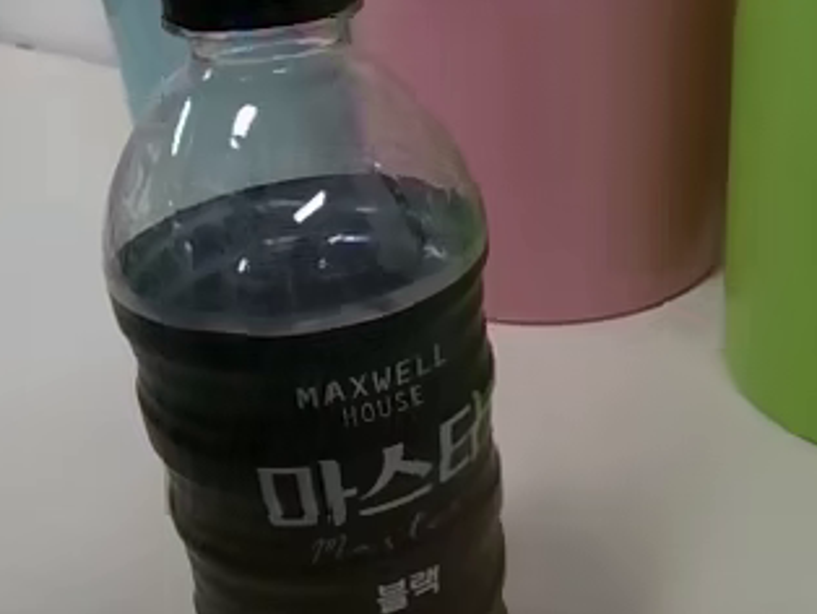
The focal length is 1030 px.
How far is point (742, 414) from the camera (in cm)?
33.5
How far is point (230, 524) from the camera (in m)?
0.18
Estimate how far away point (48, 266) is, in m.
0.48
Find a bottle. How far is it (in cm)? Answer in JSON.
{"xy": [297, 287], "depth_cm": 15.9}
